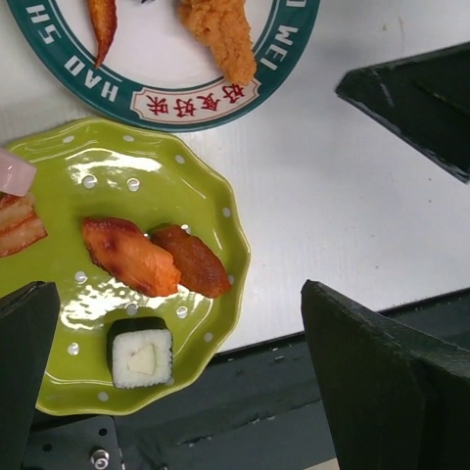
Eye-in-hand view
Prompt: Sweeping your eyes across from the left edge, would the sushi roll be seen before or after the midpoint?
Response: Before

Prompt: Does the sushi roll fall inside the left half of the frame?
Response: Yes

